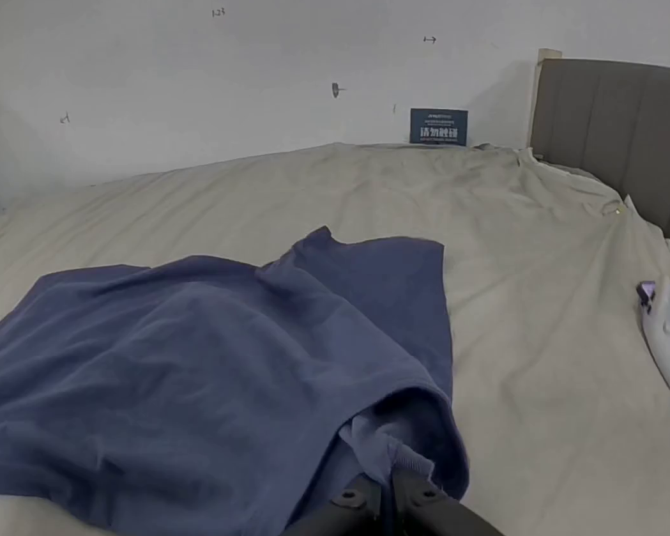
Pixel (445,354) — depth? approx. 11.2 inches
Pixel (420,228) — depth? approx. 19.5 inches
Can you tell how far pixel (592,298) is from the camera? approx. 12.8 inches
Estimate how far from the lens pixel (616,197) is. approx. 20.0 inches
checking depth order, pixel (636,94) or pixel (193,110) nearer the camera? pixel (636,94)
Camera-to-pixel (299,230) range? approx. 20.7 inches
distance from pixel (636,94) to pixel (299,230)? approx. 25.1 inches
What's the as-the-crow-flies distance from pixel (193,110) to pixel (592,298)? approx. 45.8 inches
